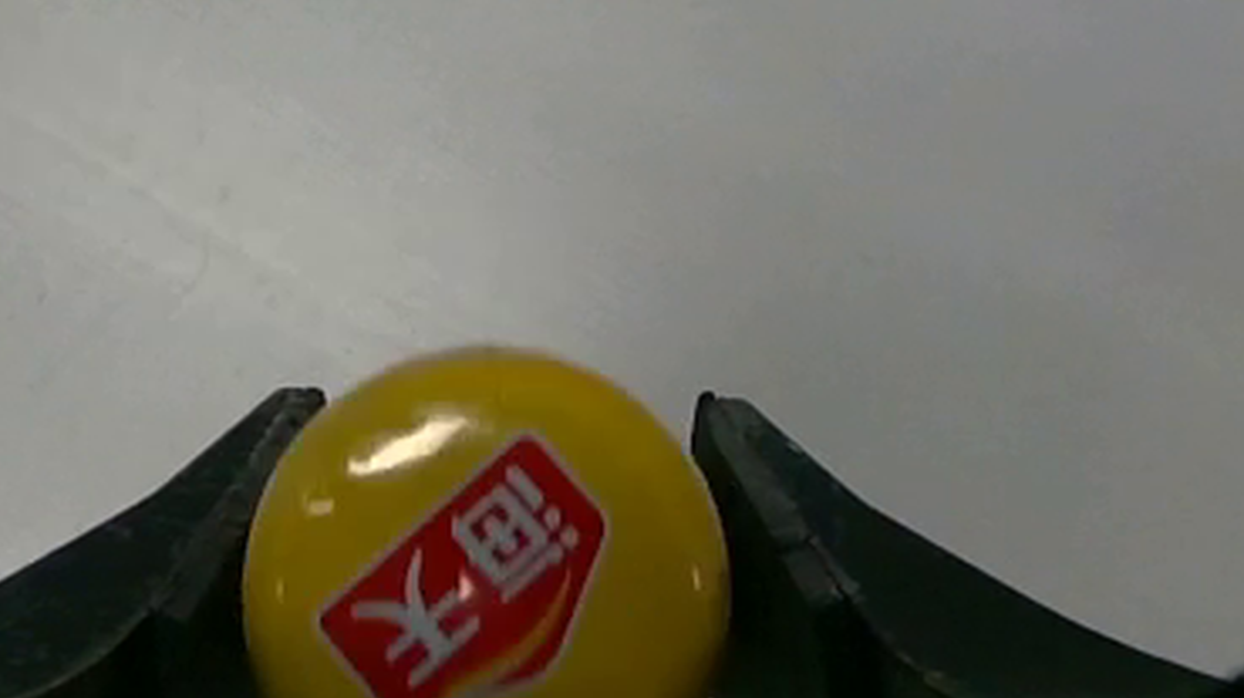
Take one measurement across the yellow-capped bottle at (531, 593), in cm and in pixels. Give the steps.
Real size ≈ 3.6 cm
Edges: (244, 593), (726, 593)
Size in pixels = 726 - 244 = 482 px
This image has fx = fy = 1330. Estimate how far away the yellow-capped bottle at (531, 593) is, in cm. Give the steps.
Distance = focal length × real size / size in pixels = 1330 × 3.6 / 482 = 9.9 cm
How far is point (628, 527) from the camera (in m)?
0.095
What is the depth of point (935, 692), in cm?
6.3
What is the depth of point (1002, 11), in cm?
37.3
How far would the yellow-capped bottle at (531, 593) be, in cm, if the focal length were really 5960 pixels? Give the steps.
Distance = focal length × real size / size in pixels = 5960 × 3.6 / 482 = 44.5 cm
